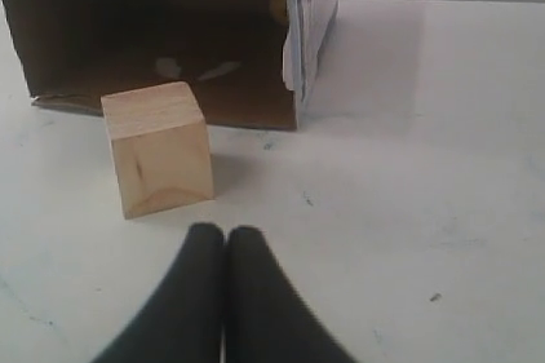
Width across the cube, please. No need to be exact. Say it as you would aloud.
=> Sixty millimetres.
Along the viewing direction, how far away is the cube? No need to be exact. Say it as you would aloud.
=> Three hundred eighty-seven millimetres.
